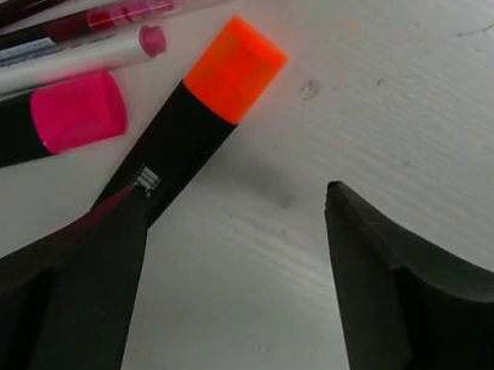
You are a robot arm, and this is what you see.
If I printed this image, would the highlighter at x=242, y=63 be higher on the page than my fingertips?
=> yes
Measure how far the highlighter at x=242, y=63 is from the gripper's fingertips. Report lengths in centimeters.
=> 5.3
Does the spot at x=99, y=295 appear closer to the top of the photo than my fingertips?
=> no
